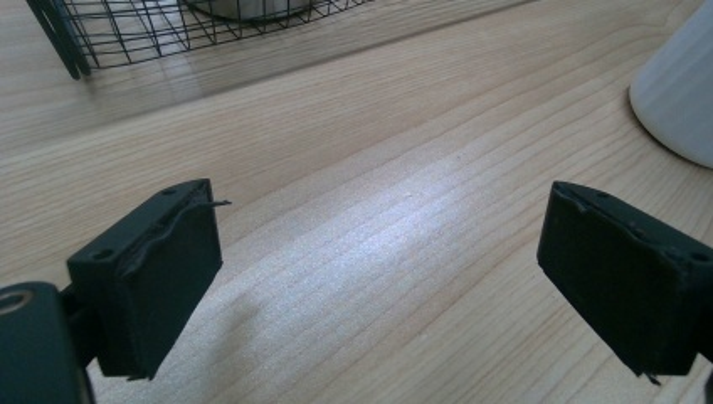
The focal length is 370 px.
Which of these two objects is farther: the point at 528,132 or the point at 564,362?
the point at 528,132

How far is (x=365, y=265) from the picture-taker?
138mm

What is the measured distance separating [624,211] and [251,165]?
0.129 metres

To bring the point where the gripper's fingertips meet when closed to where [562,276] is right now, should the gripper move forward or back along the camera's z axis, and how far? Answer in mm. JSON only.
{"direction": "back", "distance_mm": 31}

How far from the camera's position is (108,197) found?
0.137 metres

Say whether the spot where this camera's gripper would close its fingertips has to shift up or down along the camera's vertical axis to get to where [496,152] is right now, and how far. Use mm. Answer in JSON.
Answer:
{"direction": "up", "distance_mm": 27}

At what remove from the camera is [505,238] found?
0.154 m

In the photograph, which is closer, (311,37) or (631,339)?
(631,339)

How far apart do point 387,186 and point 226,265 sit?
7.3 cm

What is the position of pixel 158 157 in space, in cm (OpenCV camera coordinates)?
(-8.1, -1.8, 14.9)

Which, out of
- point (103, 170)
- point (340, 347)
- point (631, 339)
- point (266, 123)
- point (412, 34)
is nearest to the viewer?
point (631, 339)

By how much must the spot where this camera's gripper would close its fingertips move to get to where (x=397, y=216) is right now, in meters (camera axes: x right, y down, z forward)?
(0.007, 0.004, 0.040)

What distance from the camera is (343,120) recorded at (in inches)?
6.86

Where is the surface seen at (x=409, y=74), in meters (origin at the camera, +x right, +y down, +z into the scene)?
(0.029, -0.070, 0.199)

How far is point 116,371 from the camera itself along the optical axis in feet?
0.216

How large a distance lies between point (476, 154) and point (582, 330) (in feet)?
0.283

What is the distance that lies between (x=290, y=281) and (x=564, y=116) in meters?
0.173

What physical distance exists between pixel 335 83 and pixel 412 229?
0.088m

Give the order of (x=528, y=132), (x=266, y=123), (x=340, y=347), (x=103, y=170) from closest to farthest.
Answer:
1. (x=340, y=347)
2. (x=103, y=170)
3. (x=266, y=123)
4. (x=528, y=132)

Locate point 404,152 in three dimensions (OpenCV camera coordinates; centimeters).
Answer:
(2.2, -2.3, 17.0)

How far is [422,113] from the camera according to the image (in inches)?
7.29

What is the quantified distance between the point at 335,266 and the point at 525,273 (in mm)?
77

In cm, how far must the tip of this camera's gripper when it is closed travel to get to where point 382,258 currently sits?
3.5

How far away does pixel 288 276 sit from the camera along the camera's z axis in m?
0.131

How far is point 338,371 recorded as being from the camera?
0.387 feet

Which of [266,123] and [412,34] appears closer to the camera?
[266,123]

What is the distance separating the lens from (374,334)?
125mm
